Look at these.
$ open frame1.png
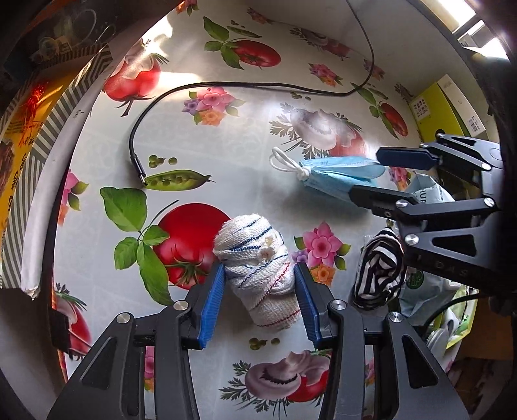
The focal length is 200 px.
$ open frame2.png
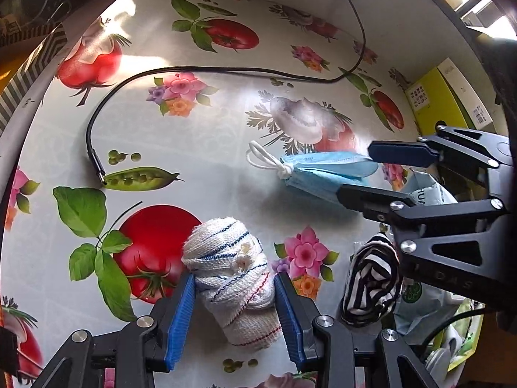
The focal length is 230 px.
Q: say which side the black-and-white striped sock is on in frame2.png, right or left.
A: right
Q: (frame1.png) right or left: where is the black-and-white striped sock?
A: right
